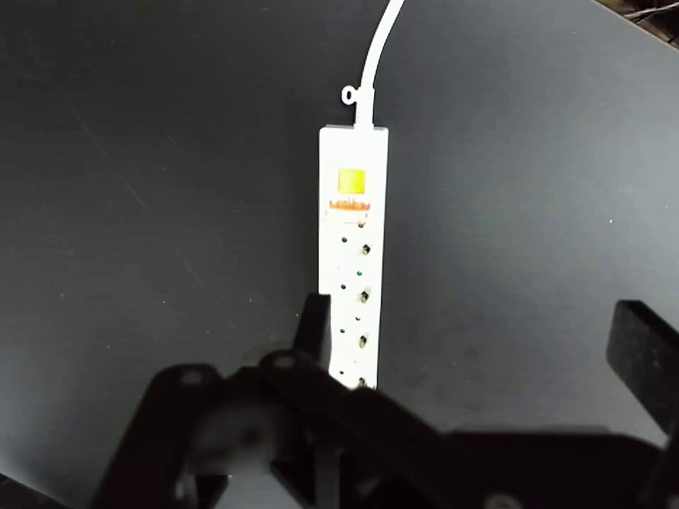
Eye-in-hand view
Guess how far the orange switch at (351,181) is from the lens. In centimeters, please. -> roughly 40.5 cm
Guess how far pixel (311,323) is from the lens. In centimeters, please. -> roughly 13.8 cm
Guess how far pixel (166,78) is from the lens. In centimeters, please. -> roughly 44.1 cm
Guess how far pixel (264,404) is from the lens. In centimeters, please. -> roughly 11.2 cm
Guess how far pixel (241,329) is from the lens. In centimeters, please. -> roughly 50.7 cm
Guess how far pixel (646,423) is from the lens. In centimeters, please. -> roughly 46.2 cm
